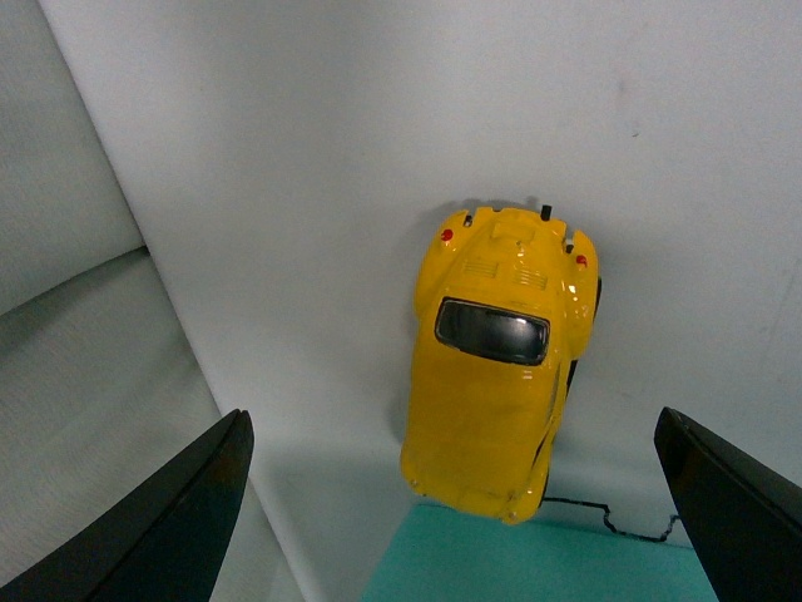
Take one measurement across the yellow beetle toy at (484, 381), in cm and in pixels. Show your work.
True size: about 8.6 cm
Edge pixels: (452, 507), (528, 210)
Size in pixels = sqrt((528 - 452)^2 + (507 - 210)^2) = 307 px
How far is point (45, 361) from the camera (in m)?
0.155
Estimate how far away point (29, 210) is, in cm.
14.6
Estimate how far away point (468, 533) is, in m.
0.175
